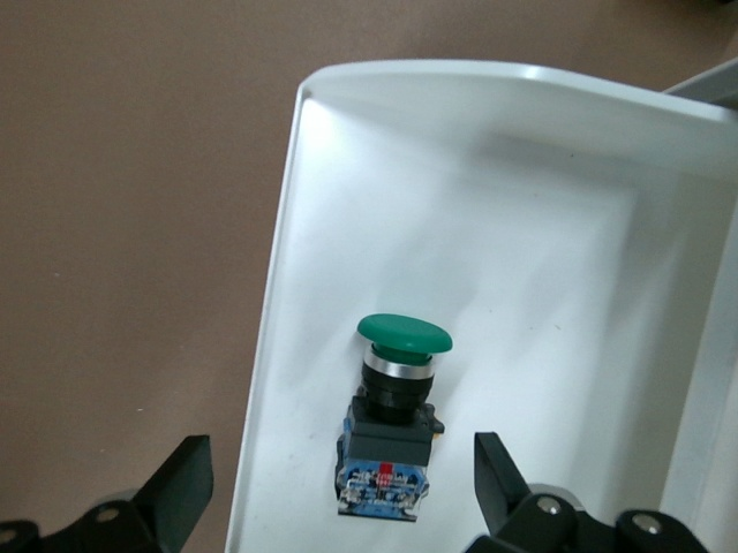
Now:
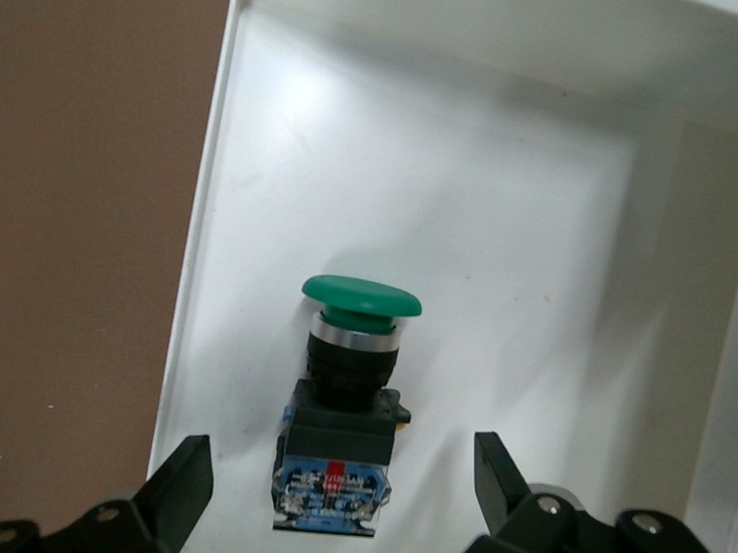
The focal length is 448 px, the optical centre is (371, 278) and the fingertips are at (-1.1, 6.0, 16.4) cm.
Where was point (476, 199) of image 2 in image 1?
[497, 246]
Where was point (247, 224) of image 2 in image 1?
[312, 274]
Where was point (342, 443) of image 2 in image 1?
[390, 449]
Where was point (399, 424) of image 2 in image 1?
[435, 434]
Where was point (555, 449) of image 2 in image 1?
[563, 453]
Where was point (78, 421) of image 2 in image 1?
[162, 422]
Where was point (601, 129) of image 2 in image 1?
[605, 182]
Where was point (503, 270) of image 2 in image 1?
[519, 303]
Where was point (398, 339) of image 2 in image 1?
[433, 366]
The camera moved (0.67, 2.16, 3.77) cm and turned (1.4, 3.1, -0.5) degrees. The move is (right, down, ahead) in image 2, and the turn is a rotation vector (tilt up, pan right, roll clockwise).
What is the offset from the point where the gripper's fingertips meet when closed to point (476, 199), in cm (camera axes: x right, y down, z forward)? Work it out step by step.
In image 1: (497, 246)
Lens distortion: small
With the camera's turn undone = (497, 246) rotated by (-1.4, -3.1, 0.5) degrees = (471, 258)
Disparity in y = 258 - 199 = 59 px
Pixels from centre = 258 - 278 = -20 px
Depth = (focal length * move down - pixels from centre * move ahead) / disparity = (448 * 2.16 - (-20) * 3.77) / 59 = (967.68 - (-75.4)) / 59 = 1043.08 / 59 = 17.7 cm
Right of the camera = (x - centre x) * depth / focal length = (476 - 371) * 17.7 / 448 = 4.1 cm
Down from the camera = (y - centre y) * depth / focal length = (199 - 278) * 17.7 / 448 = -3.1 cm
From the fingertips = (right, down, depth) - fingertips = (4.1, -3.1, 17.7) - (-1.1, 6.0, 16.4) = (5.2, -9.1, 1.3) cm
Between the fingers? no
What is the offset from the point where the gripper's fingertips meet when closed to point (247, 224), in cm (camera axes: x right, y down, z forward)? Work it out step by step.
In image 1: (312, 274)
Lens distortion: small
With the camera's turn undone = (312, 274) rotated by (-1.4, -3.1, 0.5) degrees = (287, 284)
Disparity in y = 284 - 224 = 60 px
Pixels from centre = 284 - 278 = 6 px
Depth = (focal length * move down - pixels from centre * move ahead) / disparity = (448 * 2.16 - 6 * 3.77) / 60 = (967.68 - 22.62) / 60 = 945.06 / 60 = 15.8 cm
Right of the camera = (x - centre x) * depth / focal length = (247 - 371) * 15.8 / 448 = -4.4 cm
Down from the camera = (y - centre y) * depth / focal length = (224 - 278) * 15.8 / 448 = -1.9 cm
From the fingertips = (right, down, depth) - fingertips = (-4.4, -1.9, 15.8) - (-1.1, 6.0, 16.4) = (-3.3, -7.9, -0.6) cm
Between the fingers? no
